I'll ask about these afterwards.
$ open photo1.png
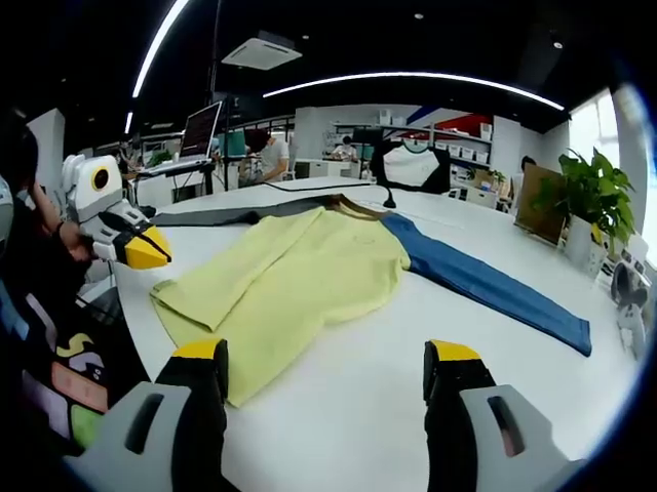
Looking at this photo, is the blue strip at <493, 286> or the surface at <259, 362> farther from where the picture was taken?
The blue strip at <493, 286> lies farther out.
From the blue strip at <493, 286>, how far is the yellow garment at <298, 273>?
I'd say 0.25 m.
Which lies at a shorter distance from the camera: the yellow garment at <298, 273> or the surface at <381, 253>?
That's the yellow garment at <298, 273>.
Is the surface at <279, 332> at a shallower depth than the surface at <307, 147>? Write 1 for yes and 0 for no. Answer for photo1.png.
1
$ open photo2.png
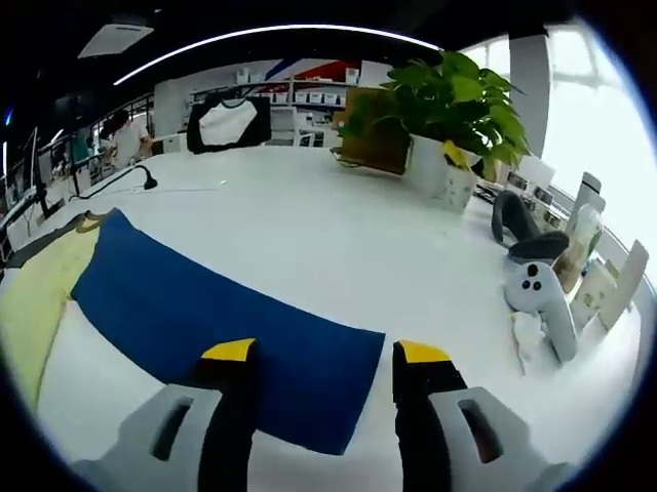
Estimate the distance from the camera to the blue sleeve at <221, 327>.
Roughly 0.13 m.
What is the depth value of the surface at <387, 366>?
About 0.12 m from the camera.
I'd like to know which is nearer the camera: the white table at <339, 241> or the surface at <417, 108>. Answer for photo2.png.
That would be the white table at <339, 241>.
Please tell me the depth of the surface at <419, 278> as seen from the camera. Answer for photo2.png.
It's about 0.20 m away.
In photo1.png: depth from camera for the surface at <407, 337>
Around 0.16 m.
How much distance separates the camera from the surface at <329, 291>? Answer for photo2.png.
Estimated at 0.18 m.
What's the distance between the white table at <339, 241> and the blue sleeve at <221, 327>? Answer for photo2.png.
~0.16 m
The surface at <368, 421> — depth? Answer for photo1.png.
Roughly 0.09 m.
